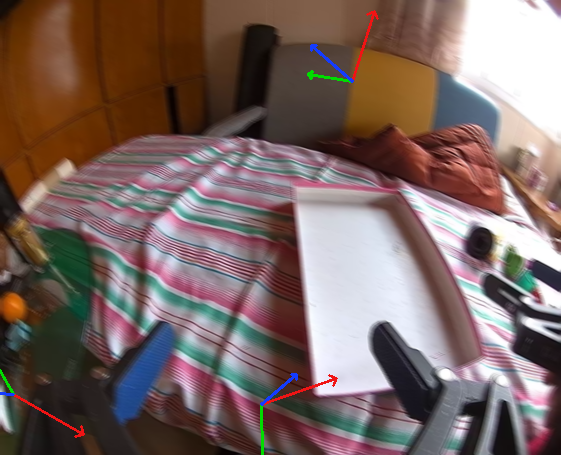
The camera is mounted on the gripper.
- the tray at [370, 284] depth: 10 inches
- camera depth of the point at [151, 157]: 22 inches
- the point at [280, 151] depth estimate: 21 inches
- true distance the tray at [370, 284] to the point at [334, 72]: 38 inches
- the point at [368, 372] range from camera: 7 inches
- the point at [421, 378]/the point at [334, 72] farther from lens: The point at [334, 72]
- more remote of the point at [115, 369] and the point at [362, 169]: The point at [362, 169]
